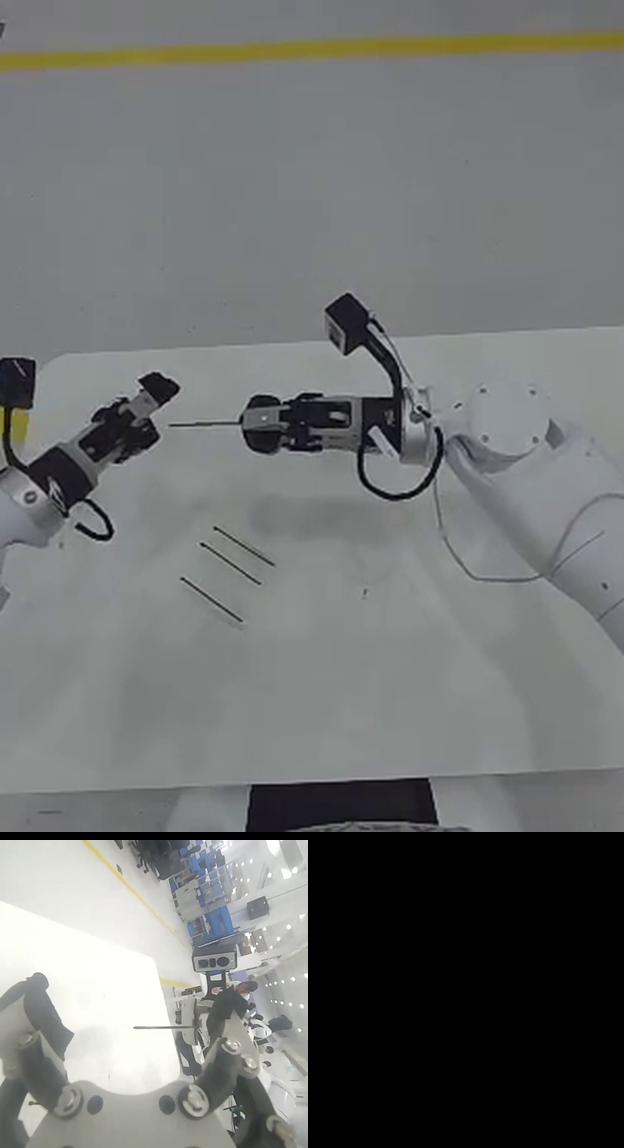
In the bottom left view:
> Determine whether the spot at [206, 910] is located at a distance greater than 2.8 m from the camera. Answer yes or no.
yes
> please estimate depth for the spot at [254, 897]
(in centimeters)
528.3 cm
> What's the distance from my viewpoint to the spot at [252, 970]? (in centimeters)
680.9 cm
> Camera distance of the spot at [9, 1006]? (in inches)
2.9 in
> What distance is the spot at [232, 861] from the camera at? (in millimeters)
5195 mm
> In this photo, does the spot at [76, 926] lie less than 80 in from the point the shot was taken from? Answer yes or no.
yes
